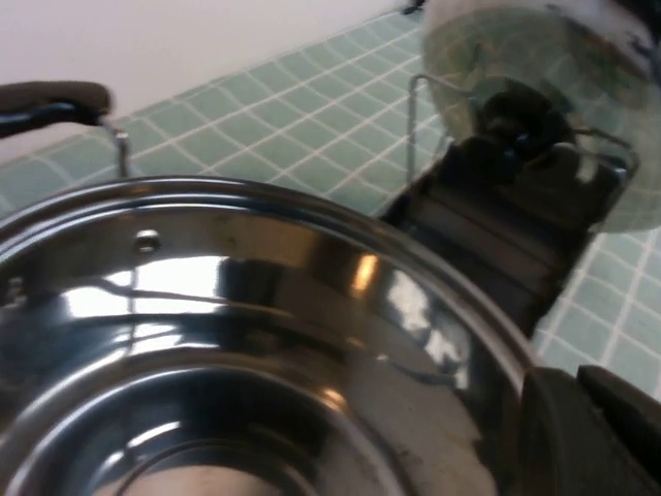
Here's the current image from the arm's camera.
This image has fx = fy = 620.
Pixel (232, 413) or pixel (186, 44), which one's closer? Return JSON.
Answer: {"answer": "pixel (232, 413)"}
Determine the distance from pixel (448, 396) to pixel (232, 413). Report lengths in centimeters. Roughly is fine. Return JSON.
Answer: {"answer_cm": 12}
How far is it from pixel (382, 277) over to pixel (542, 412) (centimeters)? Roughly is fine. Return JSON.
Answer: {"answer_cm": 22}
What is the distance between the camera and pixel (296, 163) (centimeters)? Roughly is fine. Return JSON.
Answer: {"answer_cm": 64}
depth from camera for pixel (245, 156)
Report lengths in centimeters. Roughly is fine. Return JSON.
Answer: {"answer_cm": 63}
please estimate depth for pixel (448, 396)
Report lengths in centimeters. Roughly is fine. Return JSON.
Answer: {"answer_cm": 31}
